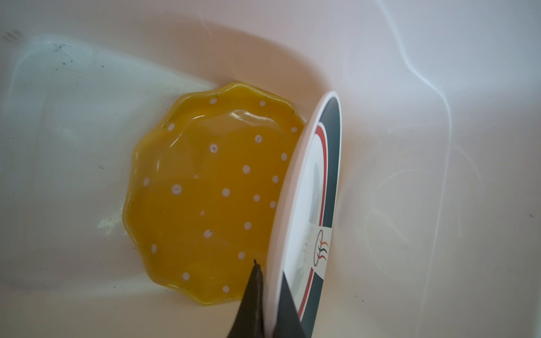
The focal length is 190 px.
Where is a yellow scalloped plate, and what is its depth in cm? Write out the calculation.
Position in the image: (211, 160)
Edge pixels: (177, 288), (233, 83)
Apparent span = sqrt((233 - 177)^2 + (288 - 83)^2) = 213 px
Actual span ≈ 17.9 cm
Depth = focal length * actual span / apparent span = 190 * 17.9 / 213 = 16.0 cm
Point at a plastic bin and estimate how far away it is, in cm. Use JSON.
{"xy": [431, 69], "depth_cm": 10.8}
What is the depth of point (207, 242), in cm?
18.0
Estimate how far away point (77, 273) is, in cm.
15.5
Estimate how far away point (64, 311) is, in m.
0.154
